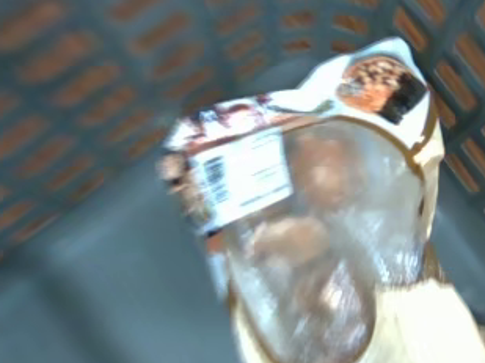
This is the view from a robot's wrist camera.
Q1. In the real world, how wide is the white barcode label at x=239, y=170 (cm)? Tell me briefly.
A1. Measured across, the white barcode label at x=239, y=170 comes to 4.6 centimeters.

